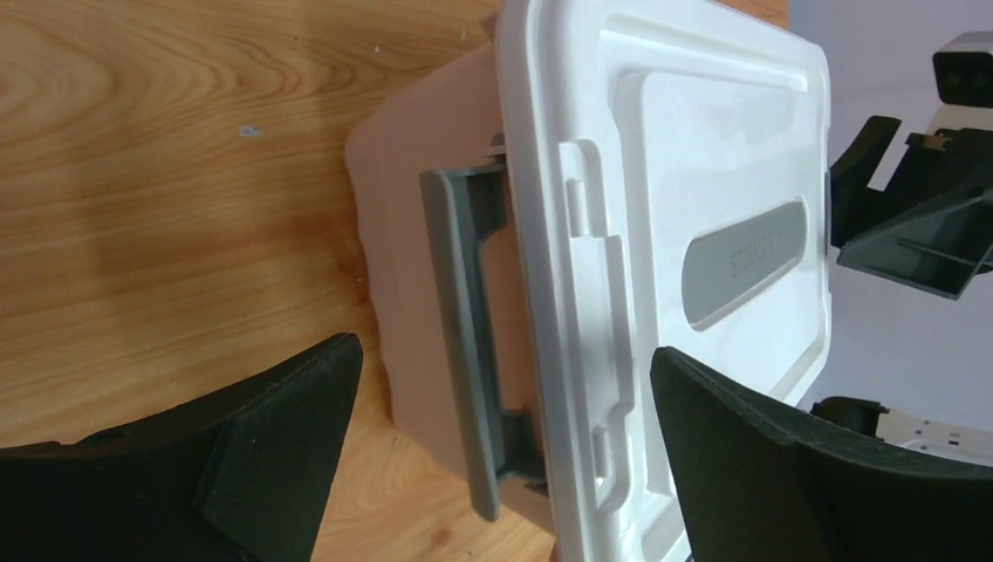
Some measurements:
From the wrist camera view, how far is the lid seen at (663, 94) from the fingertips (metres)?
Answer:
About 0.099 m.
